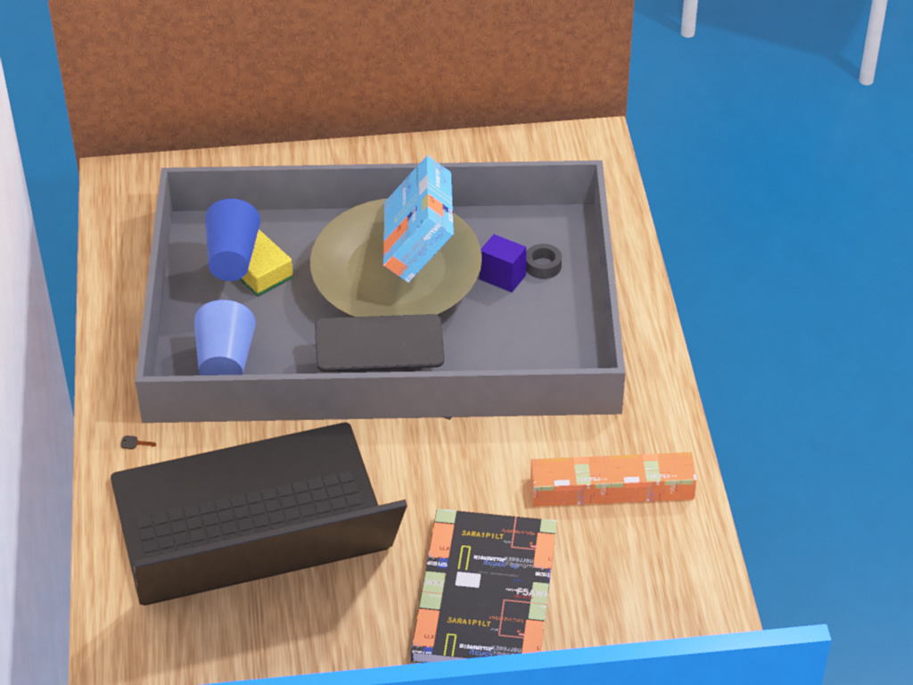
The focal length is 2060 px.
> Work out how far the key at (134, 441) is from the camera's viewpoint. Round it.
Around 2.5 m.
> Report the point-to-point distance between the key at (134, 441) and the block at (503, 263). Round it.
Close to 0.5 m.
> Estimate how far from the lens the block at (503, 263) is. Round it.
Roughly 2.7 m.
> how far away is the cup at (231, 237) from the camera in this shot
Round it.
2.7 m, roughly.
> Depth to the point at (201, 470), please. Round it.
I'd say 2.5 m.
> Let me check the distance from the cup at (231, 237) to the point at (229, 643). Round it.
It's about 0.6 m.
